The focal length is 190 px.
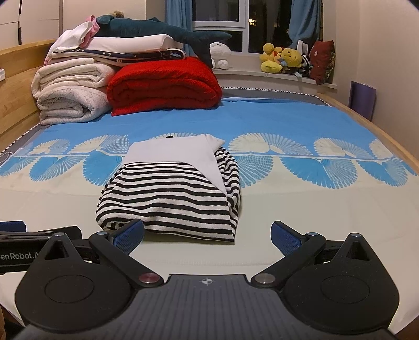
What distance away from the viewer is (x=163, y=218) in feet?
1.011

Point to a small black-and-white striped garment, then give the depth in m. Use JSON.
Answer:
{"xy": [170, 197], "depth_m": 0.320}

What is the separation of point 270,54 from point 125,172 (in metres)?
1.537

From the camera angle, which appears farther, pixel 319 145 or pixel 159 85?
pixel 159 85

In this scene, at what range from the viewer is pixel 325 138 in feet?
2.229

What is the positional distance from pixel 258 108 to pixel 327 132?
38.3 centimetres

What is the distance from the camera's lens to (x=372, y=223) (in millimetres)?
323

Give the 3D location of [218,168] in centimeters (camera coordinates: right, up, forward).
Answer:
(1.9, 1.6, 38.3)

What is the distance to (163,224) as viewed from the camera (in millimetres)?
308

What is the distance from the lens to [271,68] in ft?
4.060

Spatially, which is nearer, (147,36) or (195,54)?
(147,36)

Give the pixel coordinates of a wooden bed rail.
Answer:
(377, 131)

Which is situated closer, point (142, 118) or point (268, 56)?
point (142, 118)

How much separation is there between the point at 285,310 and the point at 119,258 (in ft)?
0.203

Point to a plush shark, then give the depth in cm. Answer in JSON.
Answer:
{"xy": [168, 31], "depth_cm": 85.8}

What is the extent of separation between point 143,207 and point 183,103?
740mm

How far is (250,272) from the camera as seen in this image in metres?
0.268

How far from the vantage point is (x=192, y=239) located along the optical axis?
325 mm

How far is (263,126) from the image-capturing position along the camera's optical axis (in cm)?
75.7

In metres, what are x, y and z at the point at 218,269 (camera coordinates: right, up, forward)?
(0.016, -0.140, 0.272)
